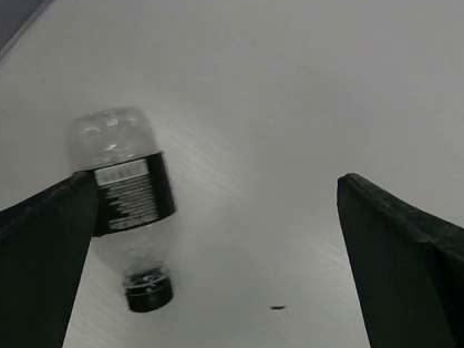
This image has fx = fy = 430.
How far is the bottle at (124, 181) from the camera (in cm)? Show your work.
Real size ≈ 13.6 cm
Edges: (102, 111), (163, 305)
Size in pixels = sqrt((163 - 102)^2 + (305 - 111)^2) = 203 px
Depth = focal length * real size / size in pixels = 430 * 13.6 / 203 = 28.8 cm
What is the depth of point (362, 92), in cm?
35.7
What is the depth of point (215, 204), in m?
0.33
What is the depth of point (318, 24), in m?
0.36
